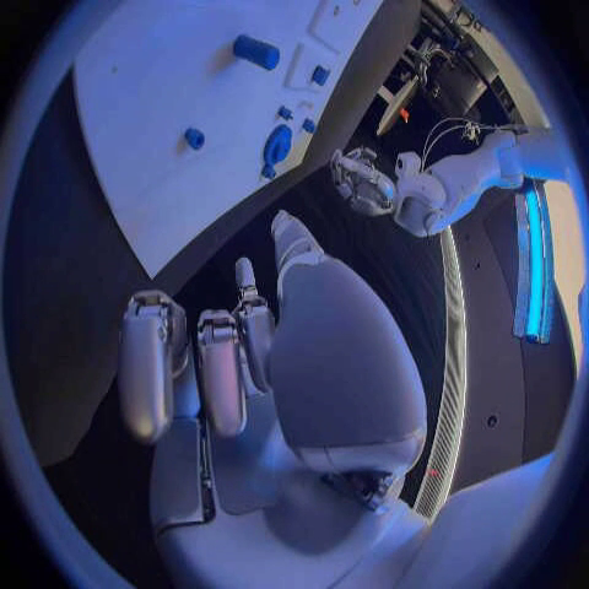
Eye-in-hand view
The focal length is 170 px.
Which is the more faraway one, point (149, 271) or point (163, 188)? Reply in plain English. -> Point (149, 271).
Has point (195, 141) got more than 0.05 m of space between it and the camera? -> yes
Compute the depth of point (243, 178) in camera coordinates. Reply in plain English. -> 0.229 m or so.
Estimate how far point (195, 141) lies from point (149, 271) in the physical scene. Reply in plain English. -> Just about 0.145 m.
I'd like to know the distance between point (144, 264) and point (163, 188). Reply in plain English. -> About 0.083 m, straight-line.
